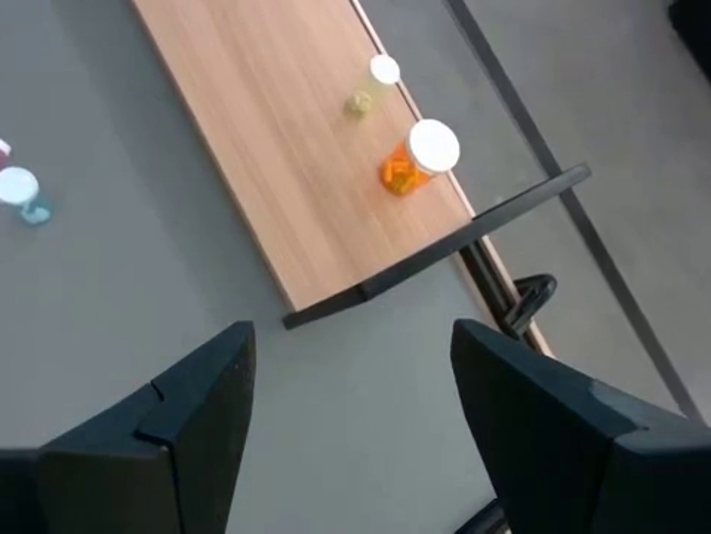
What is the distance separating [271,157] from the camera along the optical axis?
406 mm

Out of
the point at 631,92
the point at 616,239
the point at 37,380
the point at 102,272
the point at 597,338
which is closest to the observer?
the point at 37,380

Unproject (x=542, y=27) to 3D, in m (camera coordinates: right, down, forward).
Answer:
(0.693, -0.890, 1.838)

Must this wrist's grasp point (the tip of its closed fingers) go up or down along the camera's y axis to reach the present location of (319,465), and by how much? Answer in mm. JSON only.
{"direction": "down", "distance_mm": 148}

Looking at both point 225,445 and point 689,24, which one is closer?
point 225,445

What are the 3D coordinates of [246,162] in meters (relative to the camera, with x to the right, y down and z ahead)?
(-0.091, -0.087, 0.397)

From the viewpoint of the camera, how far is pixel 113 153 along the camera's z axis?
401 millimetres

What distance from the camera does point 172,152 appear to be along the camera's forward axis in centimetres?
42.0

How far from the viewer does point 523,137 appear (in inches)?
66.16

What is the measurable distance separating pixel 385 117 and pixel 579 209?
1.437m

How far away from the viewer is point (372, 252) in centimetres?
42.0

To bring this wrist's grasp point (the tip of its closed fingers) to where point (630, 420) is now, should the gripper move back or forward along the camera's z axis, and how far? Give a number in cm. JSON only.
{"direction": "back", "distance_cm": 4.4}

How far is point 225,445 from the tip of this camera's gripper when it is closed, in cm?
4.0

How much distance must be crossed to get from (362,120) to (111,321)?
277mm

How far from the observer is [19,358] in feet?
1.128

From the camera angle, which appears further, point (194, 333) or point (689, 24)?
point (689, 24)

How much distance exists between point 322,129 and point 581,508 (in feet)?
1.308

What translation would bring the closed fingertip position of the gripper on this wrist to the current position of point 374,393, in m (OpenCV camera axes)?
(0.013, 0.095, 0.327)

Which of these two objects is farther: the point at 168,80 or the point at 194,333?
the point at 168,80

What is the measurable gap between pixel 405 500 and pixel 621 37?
7.070 feet

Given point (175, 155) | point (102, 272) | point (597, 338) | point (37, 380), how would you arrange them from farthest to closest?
point (597, 338) > point (175, 155) > point (102, 272) > point (37, 380)

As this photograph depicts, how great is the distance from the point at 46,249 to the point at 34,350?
7.9cm

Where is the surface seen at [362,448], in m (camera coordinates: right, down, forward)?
(0.005, 0.158, 0.423)

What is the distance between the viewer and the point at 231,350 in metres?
0.088

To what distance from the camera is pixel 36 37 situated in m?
0.398

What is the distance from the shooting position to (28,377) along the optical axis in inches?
13.52

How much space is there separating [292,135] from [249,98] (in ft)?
0.159
